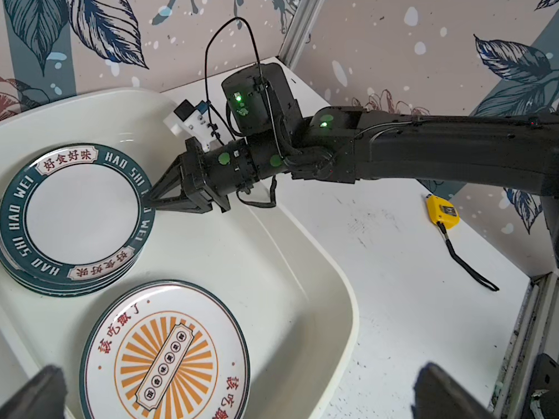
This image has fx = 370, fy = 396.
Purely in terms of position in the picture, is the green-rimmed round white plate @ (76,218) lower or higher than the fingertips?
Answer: Higher.
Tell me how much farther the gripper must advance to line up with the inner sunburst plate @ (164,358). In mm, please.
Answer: 223 mm.
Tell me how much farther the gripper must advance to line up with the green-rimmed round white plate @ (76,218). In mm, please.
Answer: 347 mm.
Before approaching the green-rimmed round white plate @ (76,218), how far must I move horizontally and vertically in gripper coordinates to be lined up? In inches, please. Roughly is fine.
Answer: Left: 8 in, down: 7 in.
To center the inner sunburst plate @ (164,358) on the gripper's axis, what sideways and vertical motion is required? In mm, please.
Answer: Left: 82 mm, down: 282 mm.
